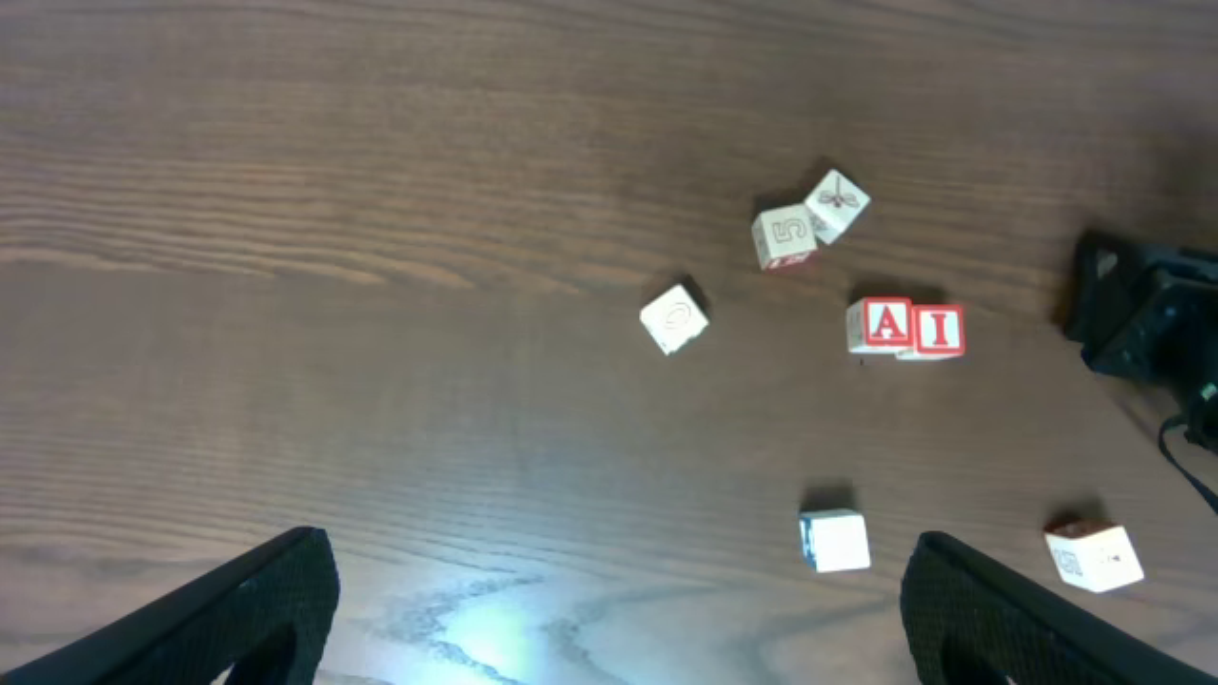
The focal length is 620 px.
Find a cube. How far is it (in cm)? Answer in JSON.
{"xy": [674, 320], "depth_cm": 37.5}
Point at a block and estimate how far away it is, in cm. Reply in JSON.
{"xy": [1089, 543], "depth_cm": 35.1}
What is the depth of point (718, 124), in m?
0.424
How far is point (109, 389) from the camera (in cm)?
40.9
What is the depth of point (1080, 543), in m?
0.353
